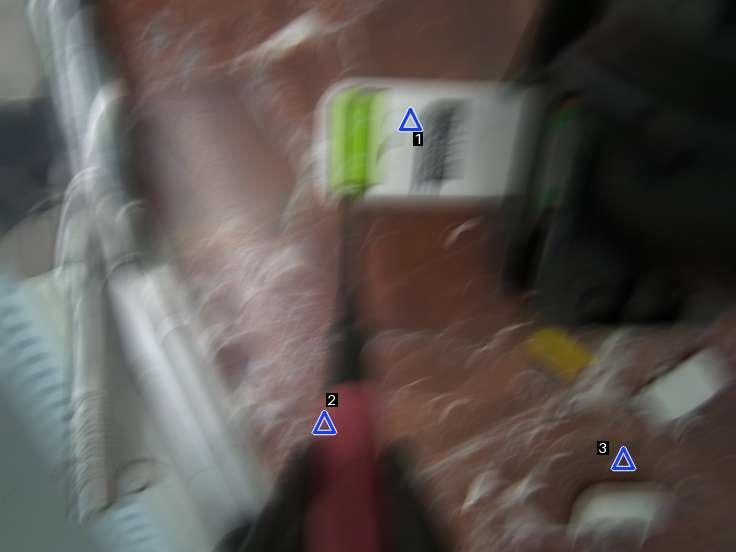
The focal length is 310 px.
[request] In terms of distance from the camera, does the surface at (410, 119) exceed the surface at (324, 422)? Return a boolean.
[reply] True
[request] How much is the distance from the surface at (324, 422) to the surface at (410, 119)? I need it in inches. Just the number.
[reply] 5.4
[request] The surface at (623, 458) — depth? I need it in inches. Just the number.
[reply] 9.9
